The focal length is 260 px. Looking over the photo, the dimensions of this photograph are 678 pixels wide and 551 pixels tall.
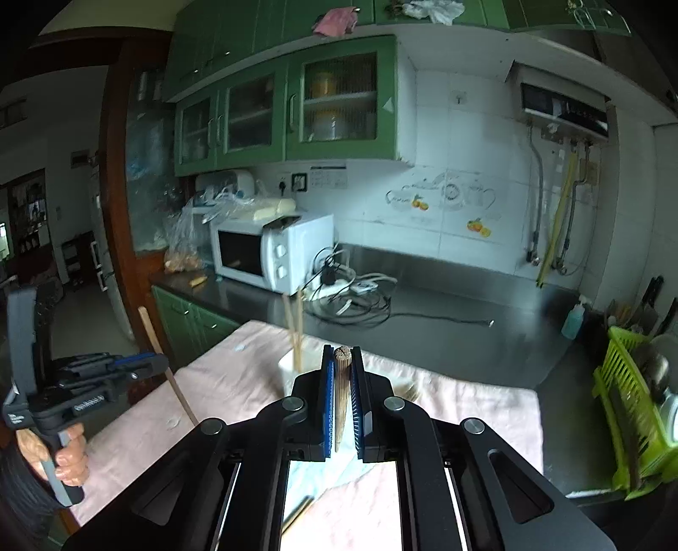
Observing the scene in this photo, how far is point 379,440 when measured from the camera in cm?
6.5

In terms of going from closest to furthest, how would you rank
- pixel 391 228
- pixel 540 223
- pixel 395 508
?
pixel 395 508 → pixel 540 223 → pixel 391 228

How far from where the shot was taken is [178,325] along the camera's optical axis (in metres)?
1.062

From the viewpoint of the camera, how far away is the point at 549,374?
1.703ft

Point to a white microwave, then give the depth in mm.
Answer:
(271, 254), 860 mm

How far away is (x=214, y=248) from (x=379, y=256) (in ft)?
2.301

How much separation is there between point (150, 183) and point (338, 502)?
4.864 feet

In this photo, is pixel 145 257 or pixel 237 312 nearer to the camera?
pixel 237 312

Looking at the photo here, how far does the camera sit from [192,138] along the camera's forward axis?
946 millimetres

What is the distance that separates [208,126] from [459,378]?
49.29 inches

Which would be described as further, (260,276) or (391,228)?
(391,228)

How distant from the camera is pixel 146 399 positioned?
0.416m

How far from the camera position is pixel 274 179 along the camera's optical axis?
3.801 ft

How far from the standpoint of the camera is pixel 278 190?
46.04 inches

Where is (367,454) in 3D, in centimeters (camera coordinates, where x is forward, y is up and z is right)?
(6.4, -4.8, 0.8)

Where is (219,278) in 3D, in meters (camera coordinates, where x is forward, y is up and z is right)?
(1.047, 0.042, -0.511)

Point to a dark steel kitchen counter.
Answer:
(445, 339)

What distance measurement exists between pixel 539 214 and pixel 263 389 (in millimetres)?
1038

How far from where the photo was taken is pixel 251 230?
88.1cm

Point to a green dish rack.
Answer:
(627, 407)
